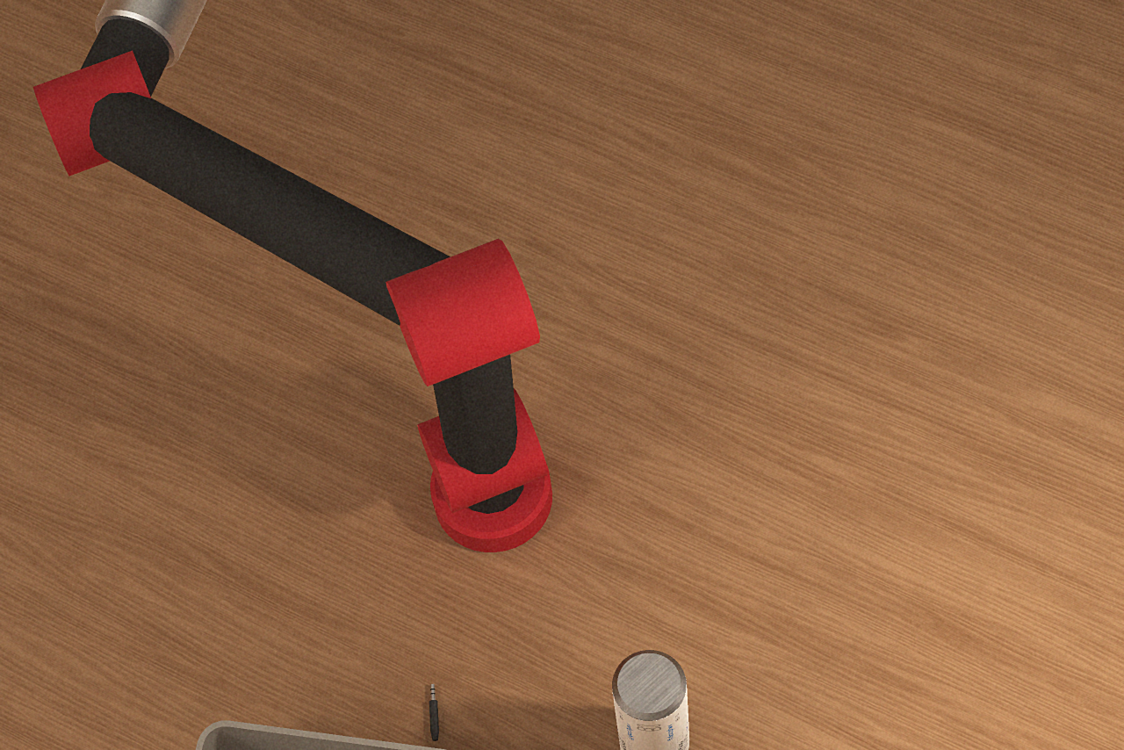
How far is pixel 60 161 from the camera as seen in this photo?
6.620 feet

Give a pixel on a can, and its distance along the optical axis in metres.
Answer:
(651, 703), 1.607 metres

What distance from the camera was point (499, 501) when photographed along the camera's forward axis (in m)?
1.78

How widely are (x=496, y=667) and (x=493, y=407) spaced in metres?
0.27

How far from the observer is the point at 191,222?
1979 mm

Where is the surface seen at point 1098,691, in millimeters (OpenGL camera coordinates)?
(407, -240, -1729)

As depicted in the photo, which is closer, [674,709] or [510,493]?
[674,709]

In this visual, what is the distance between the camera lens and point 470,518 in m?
1.79

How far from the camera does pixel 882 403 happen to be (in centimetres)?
185.3

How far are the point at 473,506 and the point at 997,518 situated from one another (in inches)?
16.28

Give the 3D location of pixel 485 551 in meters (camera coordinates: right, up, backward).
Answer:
(-0.061, -0.140, -1.809)

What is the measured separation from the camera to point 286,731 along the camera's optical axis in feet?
5.48

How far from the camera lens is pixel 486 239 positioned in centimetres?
195.1

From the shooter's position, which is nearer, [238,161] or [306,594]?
[238,161]

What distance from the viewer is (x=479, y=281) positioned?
1.45 meters

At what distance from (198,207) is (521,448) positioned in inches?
11.95

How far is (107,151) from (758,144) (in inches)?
23.02

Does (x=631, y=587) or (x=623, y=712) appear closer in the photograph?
(x=623, y=712)
